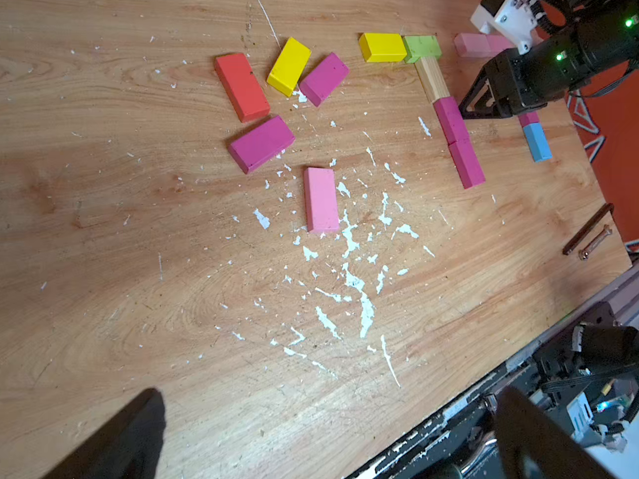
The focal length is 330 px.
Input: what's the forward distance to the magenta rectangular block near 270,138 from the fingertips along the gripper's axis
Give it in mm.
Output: Looks like 256 mm.
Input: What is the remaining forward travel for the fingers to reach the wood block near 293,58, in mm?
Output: Close to 326 mm.
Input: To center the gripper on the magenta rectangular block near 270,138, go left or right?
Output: Left.
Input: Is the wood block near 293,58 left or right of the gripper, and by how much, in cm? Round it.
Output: Probably 4 cm left.
